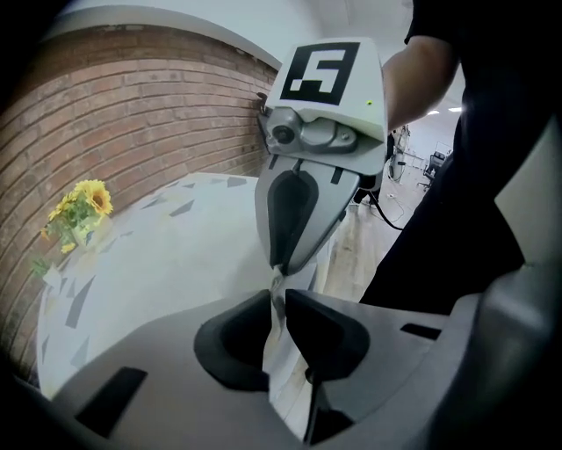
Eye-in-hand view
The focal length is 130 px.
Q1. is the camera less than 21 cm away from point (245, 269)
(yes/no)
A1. Yes.

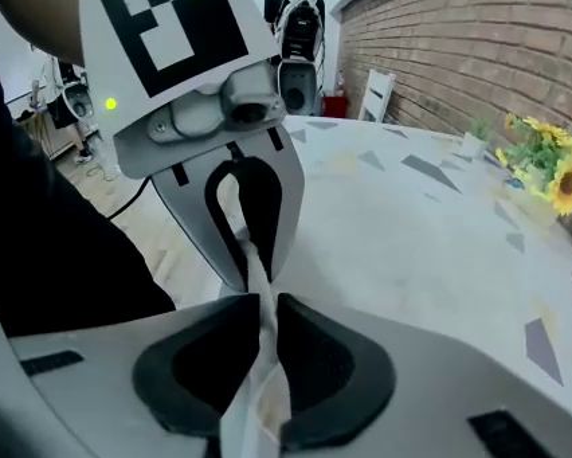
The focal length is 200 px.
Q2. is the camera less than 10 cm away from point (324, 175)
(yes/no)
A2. No.

